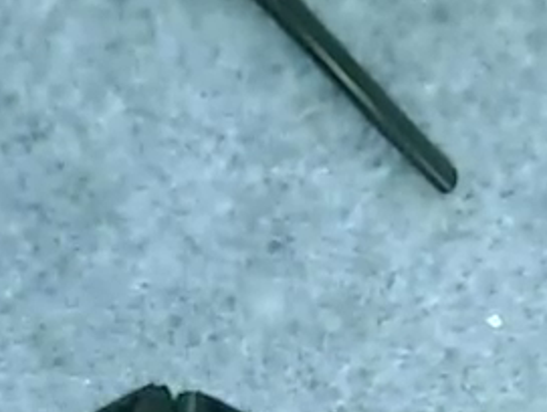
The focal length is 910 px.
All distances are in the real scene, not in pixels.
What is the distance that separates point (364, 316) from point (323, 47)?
4.6 centimetres

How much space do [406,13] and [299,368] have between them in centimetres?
6.2

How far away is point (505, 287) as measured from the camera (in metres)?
0.15

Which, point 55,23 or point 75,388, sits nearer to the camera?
point 55,23

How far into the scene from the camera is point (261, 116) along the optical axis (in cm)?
13.5

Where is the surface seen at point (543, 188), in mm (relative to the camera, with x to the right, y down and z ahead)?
(42, -3, 142)

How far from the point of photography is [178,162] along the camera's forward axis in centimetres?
13.7

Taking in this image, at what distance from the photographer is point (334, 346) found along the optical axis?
0.15 m

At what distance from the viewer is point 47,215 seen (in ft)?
0.46

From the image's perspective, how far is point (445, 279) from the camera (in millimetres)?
148

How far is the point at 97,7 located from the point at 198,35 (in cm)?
1.4

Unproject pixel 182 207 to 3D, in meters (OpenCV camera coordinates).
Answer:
(-0.014, 0.000, 0.141)

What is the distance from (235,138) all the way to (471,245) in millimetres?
42

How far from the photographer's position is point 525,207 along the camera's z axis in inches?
5.63

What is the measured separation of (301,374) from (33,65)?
0.07 m

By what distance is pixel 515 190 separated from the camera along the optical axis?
5.58 inches

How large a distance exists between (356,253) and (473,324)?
0.080ft

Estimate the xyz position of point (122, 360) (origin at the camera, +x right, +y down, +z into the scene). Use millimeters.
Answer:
(-26, 26, 152)

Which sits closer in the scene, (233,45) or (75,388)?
(233,45)

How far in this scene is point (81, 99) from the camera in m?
0.13
